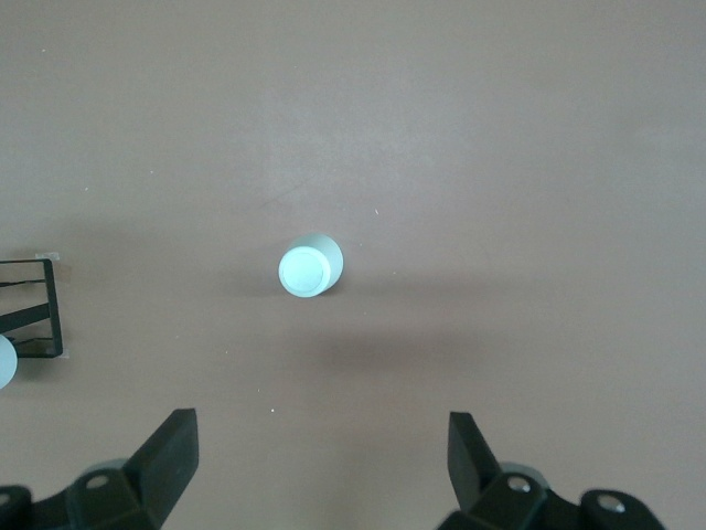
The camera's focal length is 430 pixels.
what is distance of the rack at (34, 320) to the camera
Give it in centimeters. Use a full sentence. In camera coordinates, the rack at (34, 320) has a depth of 52.1 centimetres.
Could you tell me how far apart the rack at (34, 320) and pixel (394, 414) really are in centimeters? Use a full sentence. In the real scene, the rack at (34, 320) and pixel (394, 414) are separated by 46.8 centimetres, point to point.
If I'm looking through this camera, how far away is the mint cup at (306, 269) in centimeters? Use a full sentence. The z-distance from the camera to the mint cup at (306, 269) is 45.7 centimetres.
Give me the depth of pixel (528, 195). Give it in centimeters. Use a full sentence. Along the camera's viewing axis, pixel (528, 195) is 52.3 centimetres out.
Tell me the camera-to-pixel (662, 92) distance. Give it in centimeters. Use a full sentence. The camera sees pixel (662, 92) at a depth of 50.1 centimetres.
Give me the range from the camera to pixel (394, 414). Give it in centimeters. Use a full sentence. The camera is separated from pixel (394, 414) by 56.9 centimetres.
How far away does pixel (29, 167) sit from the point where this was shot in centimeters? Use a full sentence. Pixel (29, 167) sits 53.8 centimetres from the camera.
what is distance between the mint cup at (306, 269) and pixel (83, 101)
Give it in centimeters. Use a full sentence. In the real scene, the mint cup at (306, 269) and pixel (83, 101) are separated by 36.0 centimetres, point to point.
